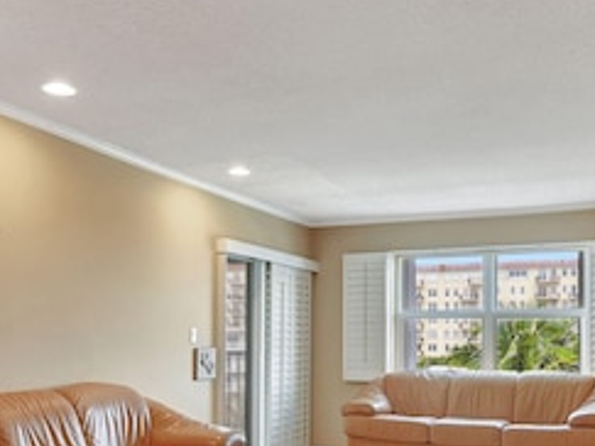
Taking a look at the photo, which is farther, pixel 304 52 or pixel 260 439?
pixel 260 439

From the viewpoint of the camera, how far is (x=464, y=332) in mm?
7035

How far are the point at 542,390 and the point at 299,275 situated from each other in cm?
267

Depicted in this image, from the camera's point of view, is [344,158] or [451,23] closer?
[451,23]

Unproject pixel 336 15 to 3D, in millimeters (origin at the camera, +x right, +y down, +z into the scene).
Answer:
(154, -778, 2861)

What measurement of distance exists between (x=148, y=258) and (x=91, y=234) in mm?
591

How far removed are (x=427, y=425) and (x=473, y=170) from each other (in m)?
2.24

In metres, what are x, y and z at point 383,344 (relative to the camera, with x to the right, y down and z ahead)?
(0.89, 1.28, 7.11)

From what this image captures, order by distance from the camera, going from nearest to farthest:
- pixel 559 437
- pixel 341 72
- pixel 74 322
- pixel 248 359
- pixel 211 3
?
pixel 211 3 → pixel 341 72 → pixel 74 322 → pixel 559 437 → pixel 248 359

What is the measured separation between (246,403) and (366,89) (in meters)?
3.71

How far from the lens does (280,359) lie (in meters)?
6.70

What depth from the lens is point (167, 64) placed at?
3379 mm

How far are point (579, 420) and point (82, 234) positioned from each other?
4047 mm

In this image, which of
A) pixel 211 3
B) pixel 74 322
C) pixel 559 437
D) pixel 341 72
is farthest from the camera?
pixel 559 437

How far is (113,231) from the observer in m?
4.80

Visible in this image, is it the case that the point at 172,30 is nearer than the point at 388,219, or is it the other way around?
the point at 172,30

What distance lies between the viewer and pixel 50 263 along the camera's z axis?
4.24m

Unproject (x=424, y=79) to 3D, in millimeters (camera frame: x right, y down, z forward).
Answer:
(615, -664, 3498)

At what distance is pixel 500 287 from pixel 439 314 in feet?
2.22

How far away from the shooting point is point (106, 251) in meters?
4.71

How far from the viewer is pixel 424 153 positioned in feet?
15.8

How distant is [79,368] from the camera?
4.37m

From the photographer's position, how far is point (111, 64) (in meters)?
3.40
